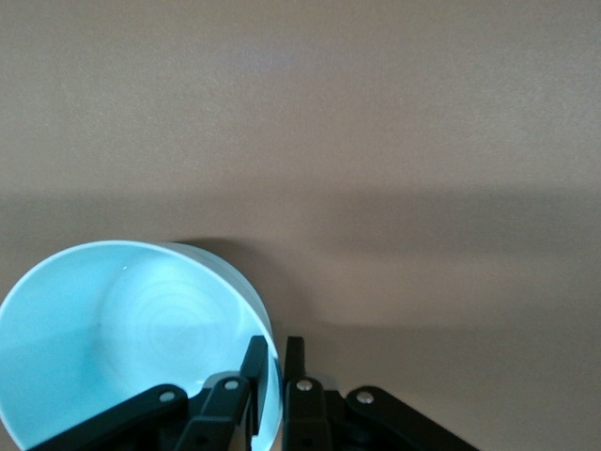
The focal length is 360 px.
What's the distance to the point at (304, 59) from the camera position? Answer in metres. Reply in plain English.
The distance between the lens and the point at (304, 59) is 0.16 m.

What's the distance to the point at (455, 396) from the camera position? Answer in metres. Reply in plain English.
The distance between the lens and the point at (455, 396) is 0.18 m.

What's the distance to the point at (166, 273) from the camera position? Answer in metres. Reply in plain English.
The distance between the lens and the point at (166, 273) is 0.18 m.

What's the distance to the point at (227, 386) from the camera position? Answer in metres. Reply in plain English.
The distance between the lens and the point at (227, 386) is 0.12 m.

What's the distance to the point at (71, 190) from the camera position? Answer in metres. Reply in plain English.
The distance between the lens and the point at (71, 190) is 0.17 m.

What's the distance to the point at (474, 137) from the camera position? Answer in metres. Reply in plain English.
The distance between the lens and the point at (474, 137) is 0.16 m.

